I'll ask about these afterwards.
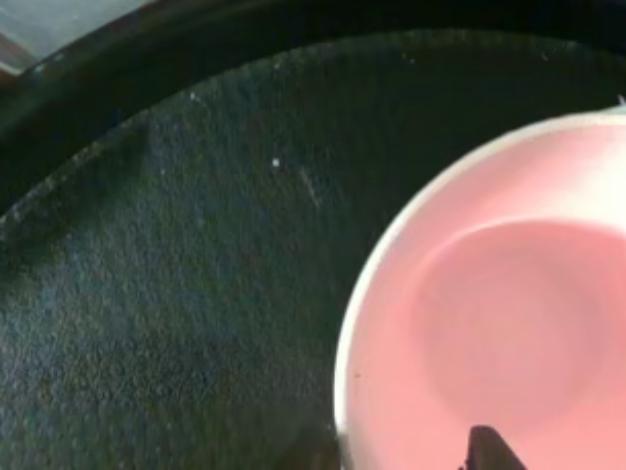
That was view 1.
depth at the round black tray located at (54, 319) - 18.1 centimetres
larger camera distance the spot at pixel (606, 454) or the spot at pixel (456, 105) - the spot at pixel (456, 105)
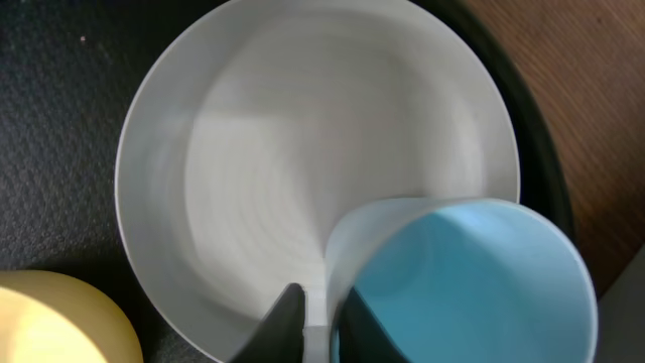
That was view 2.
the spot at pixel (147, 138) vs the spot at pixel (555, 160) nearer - the spot at pixel (147, 138)
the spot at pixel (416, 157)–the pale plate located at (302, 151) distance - 6.2 centimetres
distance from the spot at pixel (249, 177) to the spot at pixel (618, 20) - 23.7 centimetres
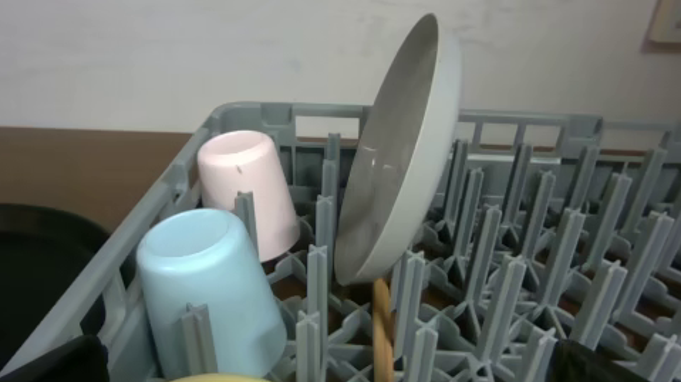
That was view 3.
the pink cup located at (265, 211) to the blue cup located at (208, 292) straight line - 11.6 centimetres
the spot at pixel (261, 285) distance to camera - 26.2 centimetres
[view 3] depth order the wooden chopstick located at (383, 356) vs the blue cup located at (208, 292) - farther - the wooden chopstick
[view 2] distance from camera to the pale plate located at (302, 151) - 16.8 centimetres
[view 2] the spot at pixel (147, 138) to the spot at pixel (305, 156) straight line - 7.4 centimetres
